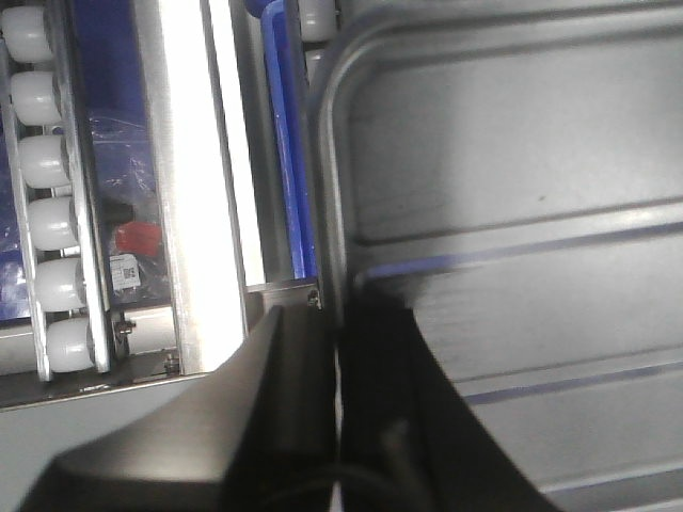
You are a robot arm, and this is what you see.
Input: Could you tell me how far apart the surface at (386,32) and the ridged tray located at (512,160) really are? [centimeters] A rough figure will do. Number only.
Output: 4
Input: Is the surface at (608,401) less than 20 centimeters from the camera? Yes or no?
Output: yes
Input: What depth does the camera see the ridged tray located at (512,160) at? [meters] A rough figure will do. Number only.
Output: 0.12
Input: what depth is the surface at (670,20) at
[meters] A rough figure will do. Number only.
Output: 0.11
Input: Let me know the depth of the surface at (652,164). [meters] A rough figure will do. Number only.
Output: 0.12
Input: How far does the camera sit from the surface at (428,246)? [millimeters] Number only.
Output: 117
